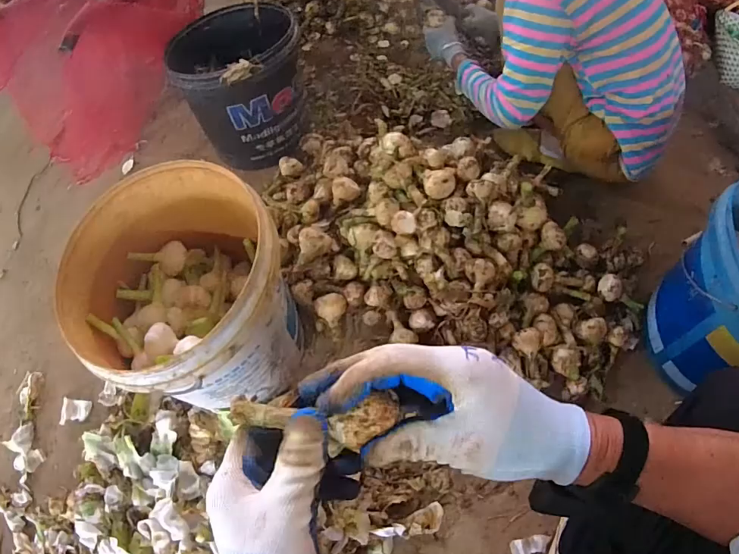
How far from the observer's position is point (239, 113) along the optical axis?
91.2cm

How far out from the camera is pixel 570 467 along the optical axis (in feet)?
0.837

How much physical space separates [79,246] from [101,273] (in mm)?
69

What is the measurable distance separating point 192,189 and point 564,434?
2.002 ft

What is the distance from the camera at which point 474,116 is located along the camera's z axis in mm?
1155

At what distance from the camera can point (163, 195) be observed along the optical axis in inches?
26.88

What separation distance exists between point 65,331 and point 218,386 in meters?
0.234

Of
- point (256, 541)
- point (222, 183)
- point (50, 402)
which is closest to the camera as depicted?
point (256, 541)

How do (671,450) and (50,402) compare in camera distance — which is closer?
(671,450)

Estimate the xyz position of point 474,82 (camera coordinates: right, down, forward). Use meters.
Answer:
(0.221, -0.423, 0.930)

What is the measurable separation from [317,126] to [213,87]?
0.340 metres

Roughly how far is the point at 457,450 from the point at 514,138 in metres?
1.012

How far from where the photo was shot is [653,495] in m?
0.250

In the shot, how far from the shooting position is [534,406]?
0.862 feet

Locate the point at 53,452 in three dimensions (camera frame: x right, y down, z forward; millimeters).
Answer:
(-714, 365, 824)

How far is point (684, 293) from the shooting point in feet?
2.459

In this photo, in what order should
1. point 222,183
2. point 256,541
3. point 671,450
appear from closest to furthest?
point 256,541, point 671,450, point 222,183

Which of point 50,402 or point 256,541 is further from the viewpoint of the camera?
point 50,402

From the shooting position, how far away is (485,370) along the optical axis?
256 mm

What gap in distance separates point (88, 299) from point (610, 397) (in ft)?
3.022

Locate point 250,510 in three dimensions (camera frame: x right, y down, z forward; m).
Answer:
(-0.068, 0.131, 0.236)

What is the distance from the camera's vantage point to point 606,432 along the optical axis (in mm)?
259
